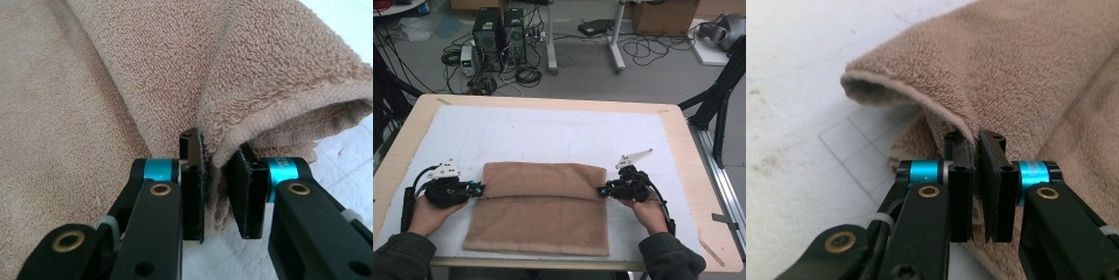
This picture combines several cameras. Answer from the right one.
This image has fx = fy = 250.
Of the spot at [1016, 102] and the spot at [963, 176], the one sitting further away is the spot at [1016, 102].
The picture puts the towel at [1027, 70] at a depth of 132 millimeters.
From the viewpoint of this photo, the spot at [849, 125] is 155 millimeters away.
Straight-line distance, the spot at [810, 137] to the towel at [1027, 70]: 127 millimeters.
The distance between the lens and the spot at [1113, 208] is 122 millimeters.
